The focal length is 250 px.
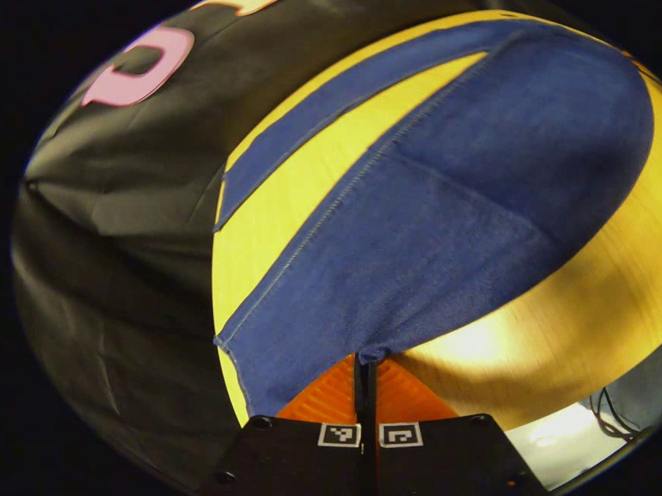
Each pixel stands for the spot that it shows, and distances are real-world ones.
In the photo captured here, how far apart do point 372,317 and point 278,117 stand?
54.8 centimetres

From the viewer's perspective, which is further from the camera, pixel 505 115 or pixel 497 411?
pixel 505 115

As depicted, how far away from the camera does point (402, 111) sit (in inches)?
8.76

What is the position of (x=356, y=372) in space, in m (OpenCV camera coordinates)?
(0.012, 0.076, 0.116)

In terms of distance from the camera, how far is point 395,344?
0.482ft

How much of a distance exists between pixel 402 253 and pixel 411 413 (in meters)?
0.118

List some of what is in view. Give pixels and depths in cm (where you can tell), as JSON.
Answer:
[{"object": "yellow wood-grain tabletop", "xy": [631, 285]}, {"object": "jeans", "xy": [447, 201], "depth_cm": 15.4}]

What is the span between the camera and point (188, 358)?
544mm

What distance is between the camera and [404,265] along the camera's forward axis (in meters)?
0.161

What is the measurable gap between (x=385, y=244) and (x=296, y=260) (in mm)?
98

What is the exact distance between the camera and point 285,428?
2.58 inches

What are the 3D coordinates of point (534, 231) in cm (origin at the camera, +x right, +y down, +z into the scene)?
(11.8, -1.3, 10.8)

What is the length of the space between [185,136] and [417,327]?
735mm

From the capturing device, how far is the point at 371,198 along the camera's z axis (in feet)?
0.663

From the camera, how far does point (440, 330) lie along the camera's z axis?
0.133 meters

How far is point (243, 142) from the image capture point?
0.607 m

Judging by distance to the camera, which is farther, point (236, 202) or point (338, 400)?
point (236, 202)

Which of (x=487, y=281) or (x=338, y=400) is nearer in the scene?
(x=338, y=400)
